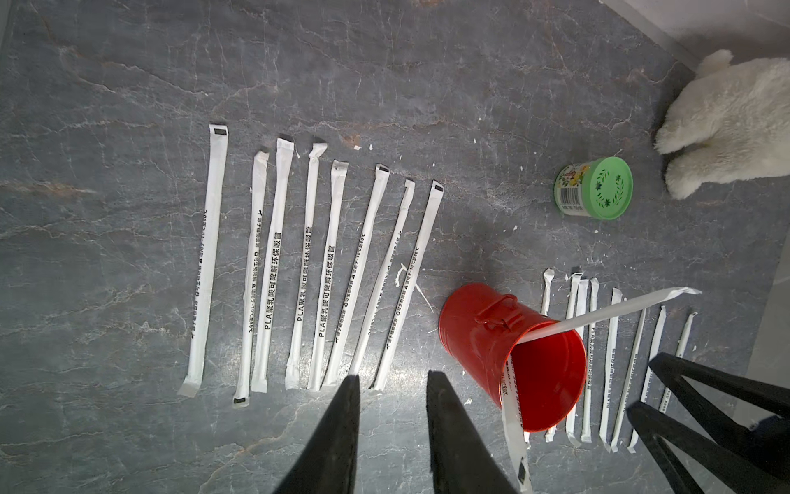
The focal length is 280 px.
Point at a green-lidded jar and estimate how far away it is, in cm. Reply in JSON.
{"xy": [597, 188], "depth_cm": 31.6}
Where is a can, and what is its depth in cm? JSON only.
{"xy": [482, 333], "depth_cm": 25.5}
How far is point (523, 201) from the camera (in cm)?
34.8
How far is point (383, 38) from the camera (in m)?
0.281
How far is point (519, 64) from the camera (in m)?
0.328
